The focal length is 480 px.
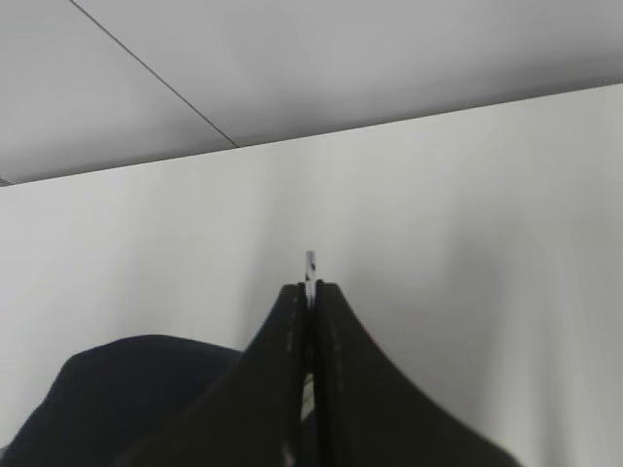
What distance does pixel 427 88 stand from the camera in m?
0.426

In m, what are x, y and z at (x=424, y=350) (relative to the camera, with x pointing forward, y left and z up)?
(0.324, -0.075, -0.091)

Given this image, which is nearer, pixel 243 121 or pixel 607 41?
pixel 607 41

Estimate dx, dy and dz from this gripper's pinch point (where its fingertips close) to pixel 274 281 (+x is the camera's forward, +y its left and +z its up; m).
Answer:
(0.280, 0.031, -0.030)

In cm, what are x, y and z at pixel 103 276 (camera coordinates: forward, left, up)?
(49.4, 21.6, -6.3)

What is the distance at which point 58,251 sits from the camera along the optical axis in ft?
1.771

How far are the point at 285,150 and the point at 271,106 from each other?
0.186ft

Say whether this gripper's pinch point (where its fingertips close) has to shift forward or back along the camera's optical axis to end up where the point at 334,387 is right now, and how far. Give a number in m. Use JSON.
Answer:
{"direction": "back", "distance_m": 0.047}

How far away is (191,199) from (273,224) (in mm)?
107

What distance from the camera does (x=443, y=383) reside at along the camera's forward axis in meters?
0.311

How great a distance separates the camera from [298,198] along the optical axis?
422 mm

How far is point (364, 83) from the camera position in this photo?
42.8 centimetres

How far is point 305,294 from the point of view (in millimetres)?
110

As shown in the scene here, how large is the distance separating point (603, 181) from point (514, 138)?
6.6 centimetres

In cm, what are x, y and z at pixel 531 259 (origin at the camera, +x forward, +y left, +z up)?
(31.5, -14.2, -2.9)

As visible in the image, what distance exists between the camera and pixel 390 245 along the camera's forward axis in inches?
14.35

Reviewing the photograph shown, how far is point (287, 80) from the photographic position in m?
0.435

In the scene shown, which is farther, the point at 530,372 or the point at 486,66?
the point at 486,66

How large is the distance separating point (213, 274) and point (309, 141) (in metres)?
0.150

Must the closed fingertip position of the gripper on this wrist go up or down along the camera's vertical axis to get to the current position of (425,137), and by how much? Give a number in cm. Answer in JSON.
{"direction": "up", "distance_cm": 8.9}

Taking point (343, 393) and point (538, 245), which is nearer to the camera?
point (343, 393)

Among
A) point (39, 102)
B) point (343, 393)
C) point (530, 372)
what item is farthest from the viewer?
point (39, 102)

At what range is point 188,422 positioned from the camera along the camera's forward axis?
0.213 feet

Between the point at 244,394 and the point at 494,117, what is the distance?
0.344 m

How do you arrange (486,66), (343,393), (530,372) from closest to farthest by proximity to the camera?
1. (343,393)
2. (530,372)
3. (486,66)

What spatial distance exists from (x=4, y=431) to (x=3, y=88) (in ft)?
1.138

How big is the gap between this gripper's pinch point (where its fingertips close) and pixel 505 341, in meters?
0.226
